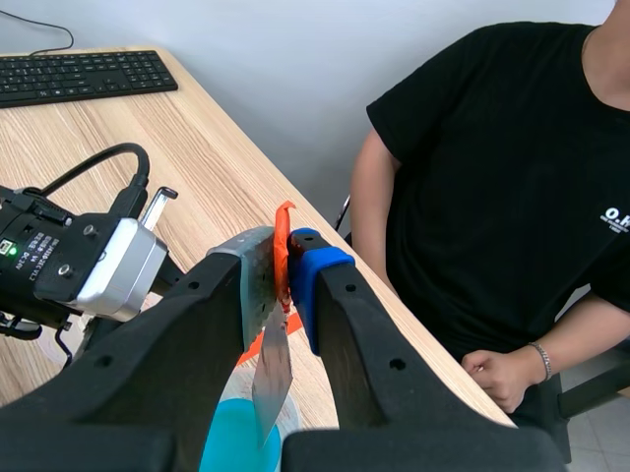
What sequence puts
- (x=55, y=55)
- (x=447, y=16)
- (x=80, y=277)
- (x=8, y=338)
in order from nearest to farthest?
1. (x=80, y=277)
2. (x=8, y=338)
3. (x=55, y=55)
4. (x=447, y=16)

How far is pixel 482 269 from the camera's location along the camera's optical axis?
63.2 cm

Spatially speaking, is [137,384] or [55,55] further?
[55,55]

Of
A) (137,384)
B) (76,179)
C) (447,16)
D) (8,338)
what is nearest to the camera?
(137,384)

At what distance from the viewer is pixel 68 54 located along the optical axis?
25.63 inches

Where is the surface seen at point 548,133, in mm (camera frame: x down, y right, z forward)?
(-142, 320, 536)

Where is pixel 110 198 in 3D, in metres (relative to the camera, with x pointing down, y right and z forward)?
(-0.048, -0.279, 0.507)

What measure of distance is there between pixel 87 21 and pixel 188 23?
0.199m

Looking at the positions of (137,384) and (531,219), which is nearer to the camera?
(137,384)

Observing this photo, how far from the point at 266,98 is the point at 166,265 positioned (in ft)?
2.239

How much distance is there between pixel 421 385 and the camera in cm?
6.2

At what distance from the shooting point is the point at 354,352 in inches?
2.86

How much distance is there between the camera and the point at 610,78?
0.481 metres

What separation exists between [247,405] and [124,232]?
9.15 inches

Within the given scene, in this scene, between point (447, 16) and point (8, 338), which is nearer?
point (8, 338)

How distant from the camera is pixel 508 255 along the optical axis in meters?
0.611

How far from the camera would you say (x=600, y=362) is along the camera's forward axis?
158.5 cm

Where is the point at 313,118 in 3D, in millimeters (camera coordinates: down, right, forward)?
(-266, -18, 885)

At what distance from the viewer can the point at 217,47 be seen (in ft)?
2.538

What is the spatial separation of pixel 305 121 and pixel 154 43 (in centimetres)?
34.9

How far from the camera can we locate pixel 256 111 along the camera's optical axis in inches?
34.48

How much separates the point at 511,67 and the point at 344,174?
50.5cm

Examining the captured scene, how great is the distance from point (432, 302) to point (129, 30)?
0.779 metres
